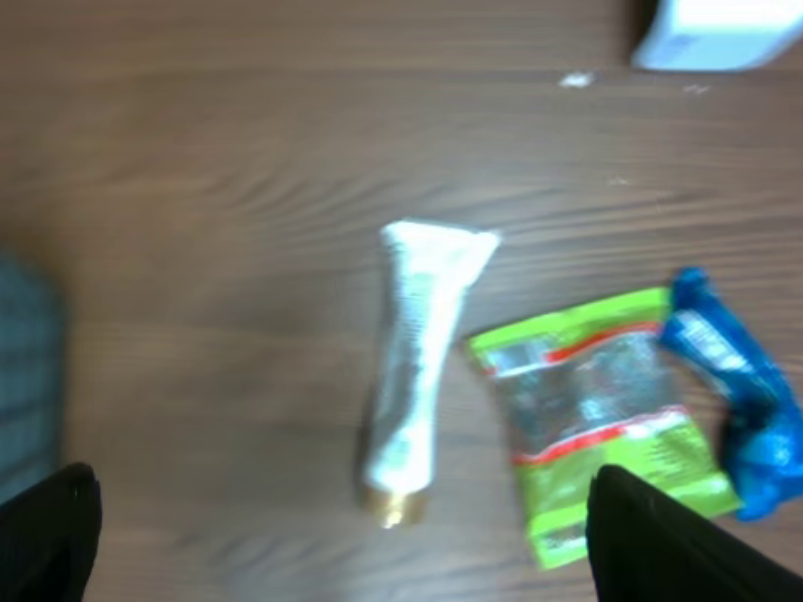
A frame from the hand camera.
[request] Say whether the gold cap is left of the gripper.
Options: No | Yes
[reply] No
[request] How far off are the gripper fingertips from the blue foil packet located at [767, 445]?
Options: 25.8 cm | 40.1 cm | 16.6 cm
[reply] 40.1 cm
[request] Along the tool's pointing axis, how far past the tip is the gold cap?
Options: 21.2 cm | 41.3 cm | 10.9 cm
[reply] 21.2 cm
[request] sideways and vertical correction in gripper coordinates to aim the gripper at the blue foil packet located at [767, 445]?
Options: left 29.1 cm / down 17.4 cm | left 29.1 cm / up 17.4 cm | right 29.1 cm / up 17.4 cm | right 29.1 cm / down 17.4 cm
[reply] right 29.1 cm / down 17.4 cm
